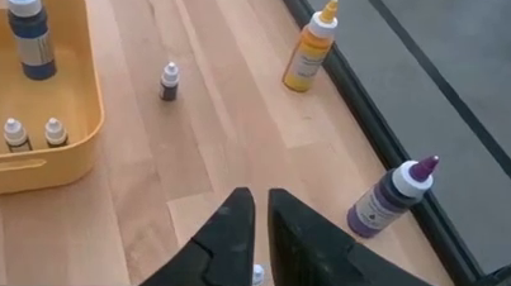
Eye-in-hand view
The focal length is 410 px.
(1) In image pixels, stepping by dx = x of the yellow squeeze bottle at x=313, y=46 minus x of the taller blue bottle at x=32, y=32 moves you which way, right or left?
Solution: Right
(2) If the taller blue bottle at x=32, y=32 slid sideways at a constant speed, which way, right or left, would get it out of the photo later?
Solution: Right
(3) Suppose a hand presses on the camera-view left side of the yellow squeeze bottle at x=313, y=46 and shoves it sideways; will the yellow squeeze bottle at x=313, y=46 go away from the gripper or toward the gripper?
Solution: Away from the gripper
